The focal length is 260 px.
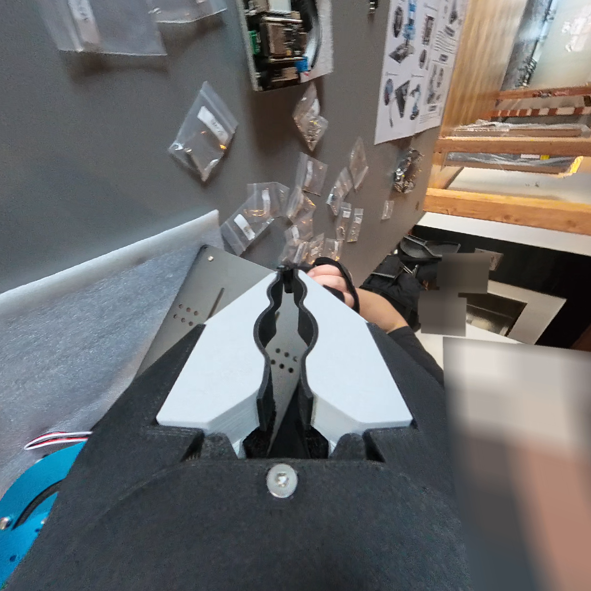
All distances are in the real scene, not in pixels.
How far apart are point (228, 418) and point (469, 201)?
2945 mm

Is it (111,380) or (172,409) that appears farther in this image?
(111,380)

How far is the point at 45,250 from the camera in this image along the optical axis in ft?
0.519

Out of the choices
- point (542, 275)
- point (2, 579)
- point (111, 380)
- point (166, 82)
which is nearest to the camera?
point (2, 579)

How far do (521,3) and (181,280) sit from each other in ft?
26.623

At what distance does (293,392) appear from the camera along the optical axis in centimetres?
22.7

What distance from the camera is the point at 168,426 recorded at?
0.063 m

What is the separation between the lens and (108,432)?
0.200 feet

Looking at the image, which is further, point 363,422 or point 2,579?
point 2,579

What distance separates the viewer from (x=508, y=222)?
7.558 ft

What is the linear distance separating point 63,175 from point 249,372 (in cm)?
17.5

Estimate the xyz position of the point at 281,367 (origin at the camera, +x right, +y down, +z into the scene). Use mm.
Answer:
(-12, 60, 216)

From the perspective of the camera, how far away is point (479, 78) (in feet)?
16.409

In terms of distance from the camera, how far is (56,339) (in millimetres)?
174

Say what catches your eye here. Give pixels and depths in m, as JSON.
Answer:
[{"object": "white foam sheet", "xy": [62, 306], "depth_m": 0.171}, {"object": "black metal plate", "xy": [214, 289], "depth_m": 0.235}, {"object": "grey table", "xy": [62, 137], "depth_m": 0.149}, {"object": "printed sheet", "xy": [417, 62], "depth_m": 0.475}, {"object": "white box", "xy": [278, 32], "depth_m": 0.205}]

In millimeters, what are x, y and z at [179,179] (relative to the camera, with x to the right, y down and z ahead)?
(-94, -93, 211)

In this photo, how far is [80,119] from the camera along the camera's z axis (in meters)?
0.153

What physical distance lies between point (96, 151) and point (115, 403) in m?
0.171
